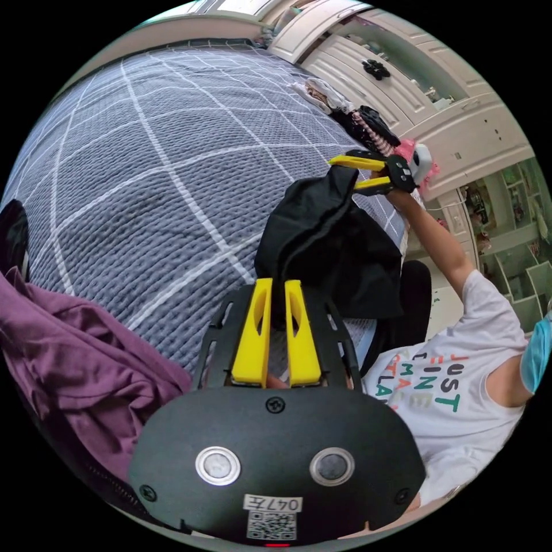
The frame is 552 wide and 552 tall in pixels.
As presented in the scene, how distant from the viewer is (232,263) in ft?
0.585

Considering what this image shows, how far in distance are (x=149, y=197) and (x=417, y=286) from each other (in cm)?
66.2

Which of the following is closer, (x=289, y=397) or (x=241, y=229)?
(x=289, y=397)

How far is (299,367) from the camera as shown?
2.57 inches

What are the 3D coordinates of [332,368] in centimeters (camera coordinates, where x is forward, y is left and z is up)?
(6.4, -2.4, -3.9)

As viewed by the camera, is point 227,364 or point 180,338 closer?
point 227,364

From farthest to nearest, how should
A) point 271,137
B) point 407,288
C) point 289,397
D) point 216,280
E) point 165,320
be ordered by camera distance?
point 407,288
point 271,137
point 216,280
point 165,320
point 289,397

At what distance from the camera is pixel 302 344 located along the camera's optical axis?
0.075 meters

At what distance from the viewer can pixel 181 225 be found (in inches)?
6.13

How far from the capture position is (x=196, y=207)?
168mm

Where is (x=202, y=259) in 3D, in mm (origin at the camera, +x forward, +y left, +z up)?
(162, 81, 23)

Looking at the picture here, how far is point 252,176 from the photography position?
0.714 ft

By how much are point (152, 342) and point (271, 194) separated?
24.3 centimetres

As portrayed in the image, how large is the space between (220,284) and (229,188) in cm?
13.2

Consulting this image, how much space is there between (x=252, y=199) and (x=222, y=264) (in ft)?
0.351

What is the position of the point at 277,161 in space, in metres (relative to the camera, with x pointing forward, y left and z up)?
(0.252, 0.002, 0.219)

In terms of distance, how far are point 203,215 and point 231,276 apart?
8.1 cm

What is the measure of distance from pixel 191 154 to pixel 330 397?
29.7cm

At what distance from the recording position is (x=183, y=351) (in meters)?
0.132

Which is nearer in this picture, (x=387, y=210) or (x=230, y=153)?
(x=230, y=153)

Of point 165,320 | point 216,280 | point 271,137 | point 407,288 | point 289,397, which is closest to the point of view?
point 289,397

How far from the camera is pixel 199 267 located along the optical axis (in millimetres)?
159

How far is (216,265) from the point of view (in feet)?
0.553
